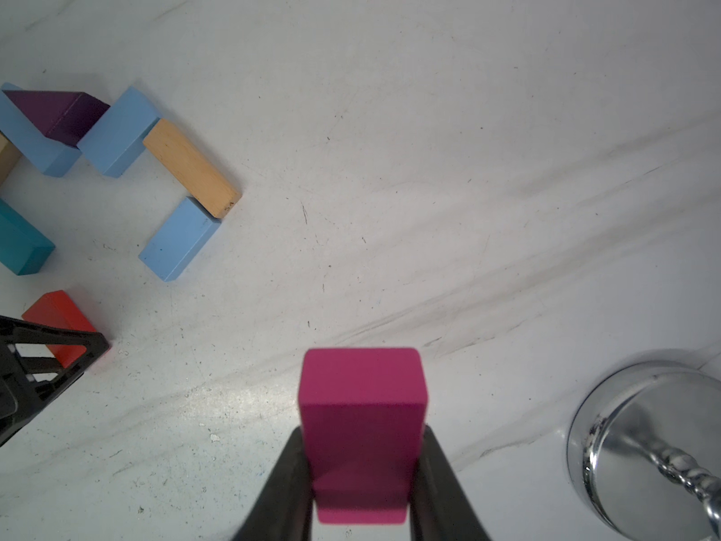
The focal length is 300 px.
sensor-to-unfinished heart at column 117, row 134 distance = 23.0 cm.
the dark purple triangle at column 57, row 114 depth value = 21.6 cm.
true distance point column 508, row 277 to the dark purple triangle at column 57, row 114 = 35.8 cm.
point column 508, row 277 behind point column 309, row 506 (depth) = 17.0 cm.
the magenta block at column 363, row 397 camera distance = 6.5 cm.
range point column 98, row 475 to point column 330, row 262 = 27.3 cm.
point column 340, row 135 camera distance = 24.4 cm.
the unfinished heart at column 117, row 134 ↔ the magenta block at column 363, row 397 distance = 27.4 cm.
